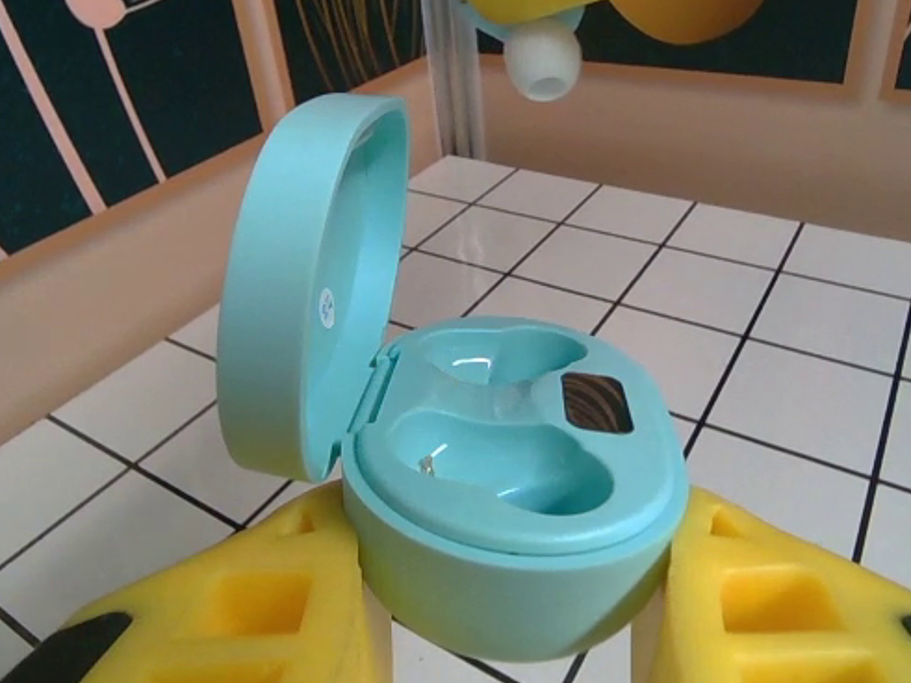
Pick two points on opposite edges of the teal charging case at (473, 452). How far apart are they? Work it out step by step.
True size ≈ 5.9 cm
Edges: (244, 198), (626, 622)
Size in the image = √((626 − 244)² + (622 − 198)²) = 571 px
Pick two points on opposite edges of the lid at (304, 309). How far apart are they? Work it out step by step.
True size ≈ 4.5 cm
Edges: (275, 471), (344, 95)
Size in the image = √((344 − 275)² + (471 − 95)²) = 382 px
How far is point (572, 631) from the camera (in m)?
0.07
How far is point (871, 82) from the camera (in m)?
0.65
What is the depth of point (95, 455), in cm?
47.1
